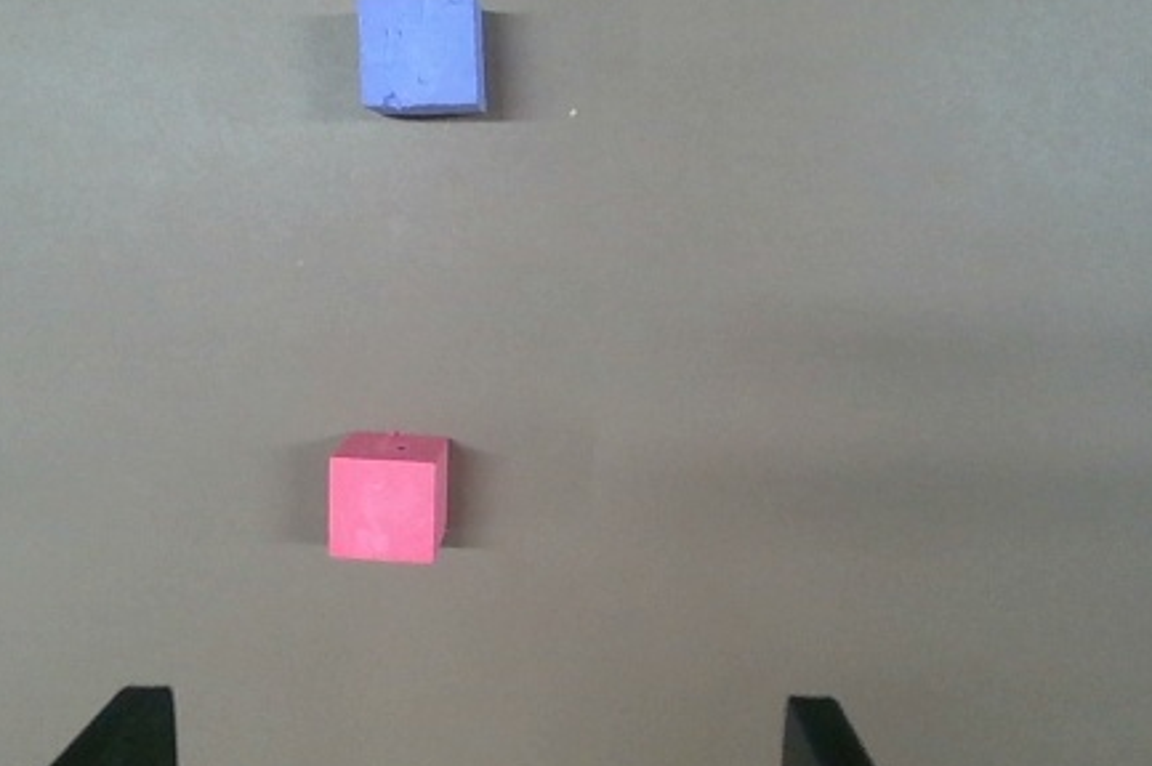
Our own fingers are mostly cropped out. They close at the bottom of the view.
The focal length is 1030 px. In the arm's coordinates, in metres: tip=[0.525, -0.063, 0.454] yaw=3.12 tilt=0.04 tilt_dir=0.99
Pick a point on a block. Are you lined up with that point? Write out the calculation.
Block: pixel (421, 35)
Going straight down, the gripper lands at: (544, 377)
Error right in the image: about -0.058 m
Error up in the image: about 0.189 m
Image right, in the arm's axes = (cos(yaw), sin(yaw)) = (cos(3.12), sin(3.12)) = (-1.000, 0.022)
Image up, in the arm's axes = (-sin(yaw), cos(yaw)) = (-0.022, -1.000)
Move = error right * image right + error up * image up = -0.058 * (-1.000, 0.022) + 0.189 * (-0.022, -1.000) = (0.054, -0.190) m
Goal = tip + move = (0.525, -0.063) + (0.054, -0.190) = (0.579, -0.253) m
Length of the move = sqrt(0.054^2 + (-0.190)^2) = 0.198 m
Lined up (within 0.02 m)? 0.198 >= 0.02, so no
